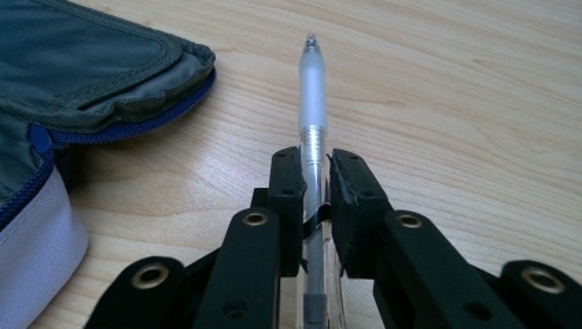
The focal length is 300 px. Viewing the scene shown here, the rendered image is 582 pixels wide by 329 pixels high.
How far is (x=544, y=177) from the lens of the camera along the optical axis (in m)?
0.163

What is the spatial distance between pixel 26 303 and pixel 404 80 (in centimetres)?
21.4

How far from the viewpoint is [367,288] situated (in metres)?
0.128

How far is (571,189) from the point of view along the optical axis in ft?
0.525

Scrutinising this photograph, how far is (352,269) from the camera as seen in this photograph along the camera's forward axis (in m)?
0.080

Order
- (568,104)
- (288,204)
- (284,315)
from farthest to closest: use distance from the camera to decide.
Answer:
(568,104), (284,315), (288,204)

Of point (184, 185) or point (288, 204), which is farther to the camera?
point (184, 185)

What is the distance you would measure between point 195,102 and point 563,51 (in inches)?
10.37

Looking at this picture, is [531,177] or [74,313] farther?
[531,177]

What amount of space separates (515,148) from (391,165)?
0.077m

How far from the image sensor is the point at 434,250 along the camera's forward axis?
62 millimetres

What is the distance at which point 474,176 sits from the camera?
0.525 feet

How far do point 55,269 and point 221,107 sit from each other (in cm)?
10.6

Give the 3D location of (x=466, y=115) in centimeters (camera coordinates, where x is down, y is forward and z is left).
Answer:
(-3.0, 18.1, -10.7)

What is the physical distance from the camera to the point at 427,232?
67 mm

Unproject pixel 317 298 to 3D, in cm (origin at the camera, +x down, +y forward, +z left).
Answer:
(3.9, 8.6, -0.8)

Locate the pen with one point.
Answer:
[312,76]

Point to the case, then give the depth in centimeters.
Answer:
[88, 62], 14.3 centimeters

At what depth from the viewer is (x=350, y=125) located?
0.563 feet
